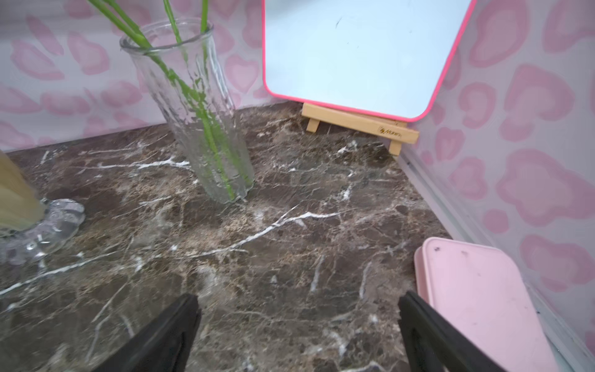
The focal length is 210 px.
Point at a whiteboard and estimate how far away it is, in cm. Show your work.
Pixel: (360, 56)
Endpoints: (263, 60), (449, 60)
Span in pixels = 449 - 263 = 186 px
Physical span ~ 27.9 cm
Distance from the camera = focal length * physical span / span in pixels = 210 * 27.9 / 186 = 31.5 cm
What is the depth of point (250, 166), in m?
0.31
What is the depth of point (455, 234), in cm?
27.0
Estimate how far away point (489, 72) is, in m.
0.28
